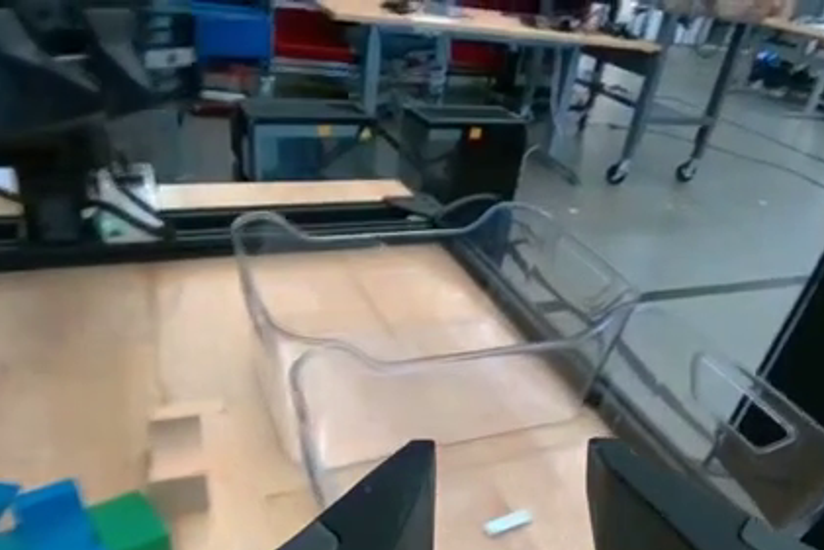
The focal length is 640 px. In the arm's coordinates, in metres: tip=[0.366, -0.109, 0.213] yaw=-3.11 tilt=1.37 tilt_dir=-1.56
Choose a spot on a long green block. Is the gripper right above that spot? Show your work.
Long green block: pixel (132, 529)
Where the gripper would land: below the image
Offset right in the image ≈ -0.153 m
Offset up in the image ≈ 0.142 m
Image right, in the arm's axes = (cos(yaw), sin(yaw)) = (cos(-3.11), sin(-3.11)) = (-1.000, -0.032)
Image up, in the arm's axes = (-sin(yaw), cos(yaw)) = (0.032, -1.000)
Move = offset right × image right + offset up × image up = -0.153 × (-1.000, -0.032) + 0.142 × (0.032, -1.000) = (0.158, -0.137) m
Goal = tip + move = (0.366, -0.109) + (0.158, -0.137) = (0.524, -0.246) m
Distance to move = √(0.158² + (-0.137)²) = 0.209 m
Lined up (within 0.02 m)? 0.209 ≥ 0.02, so no
